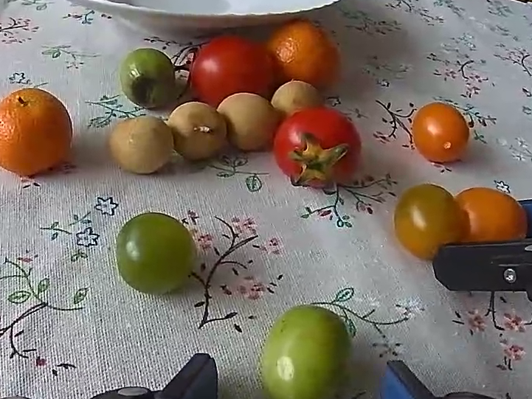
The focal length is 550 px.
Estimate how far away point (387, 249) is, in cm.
21.9
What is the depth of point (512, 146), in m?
0.312
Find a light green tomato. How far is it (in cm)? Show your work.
Pixel: (305, 360)
Edges: (260, 355), (348, 366)
Apparent size = √((348 − 260)² + (366 − 355)²) = 89 px
True size ≈ 2.5 cm
Depth = focal length × true size / apparent size = 550 × 2.5 / 89 = 15.4 cm
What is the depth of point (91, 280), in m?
0.179
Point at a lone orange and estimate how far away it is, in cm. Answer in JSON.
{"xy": [29, 131], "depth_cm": 19.0}
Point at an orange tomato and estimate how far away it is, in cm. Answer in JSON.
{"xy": [492, 214], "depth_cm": 22.0}
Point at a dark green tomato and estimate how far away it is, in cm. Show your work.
Pixel: (154, 253)
Edges: (156, 212), (156, 294)
Apparent size = 294 − 212 = 82 px
True size ≈ 2.7 cm
Depth = focal length × true size / apparent size = 550 × 2.7 / 82 = 18.1 cm
